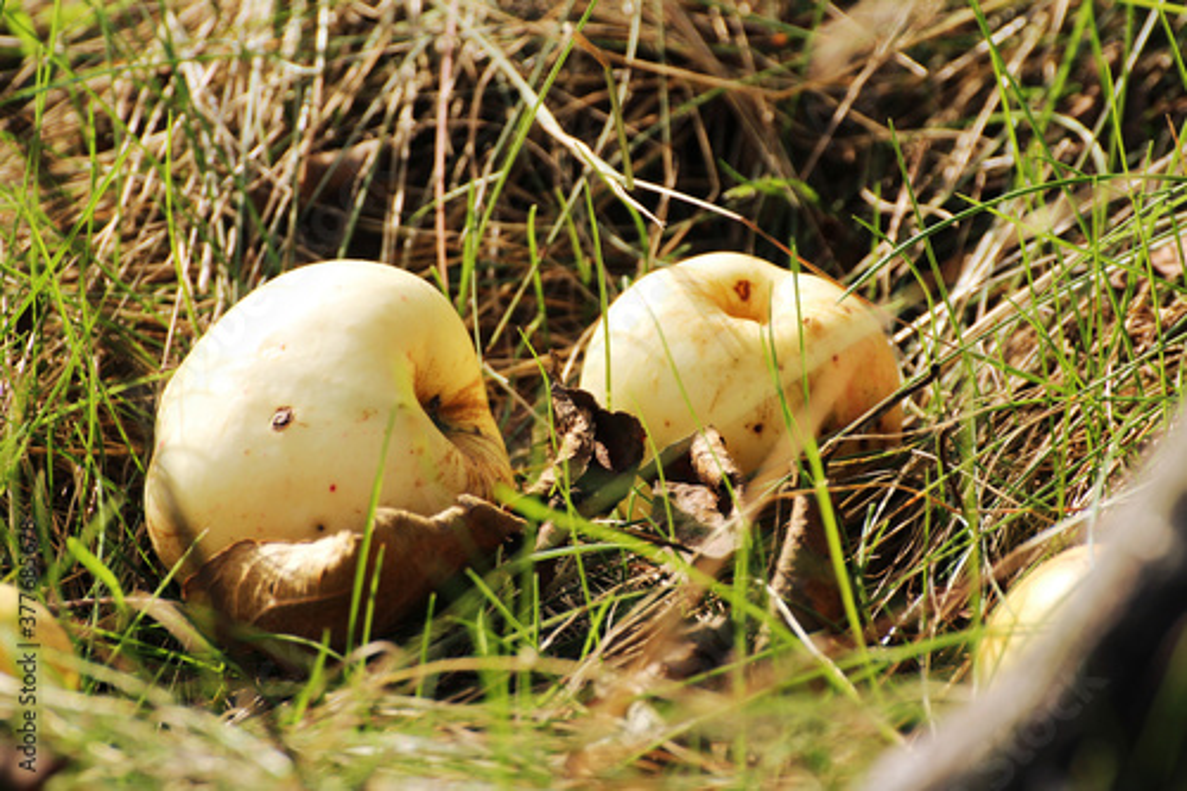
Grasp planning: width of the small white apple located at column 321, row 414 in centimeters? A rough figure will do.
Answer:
6 cm.
